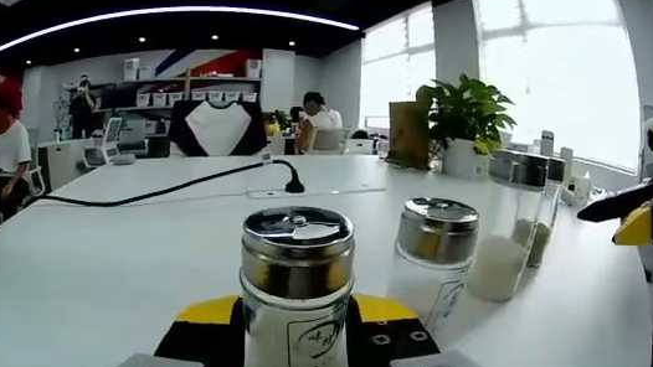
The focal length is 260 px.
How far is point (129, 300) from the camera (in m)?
0.150
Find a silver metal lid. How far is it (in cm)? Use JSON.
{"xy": [298, 248], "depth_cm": 7.9}
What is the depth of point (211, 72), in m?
4.663
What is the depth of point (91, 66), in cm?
359.7
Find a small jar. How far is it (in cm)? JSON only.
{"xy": [436, 236], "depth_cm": 10.7}
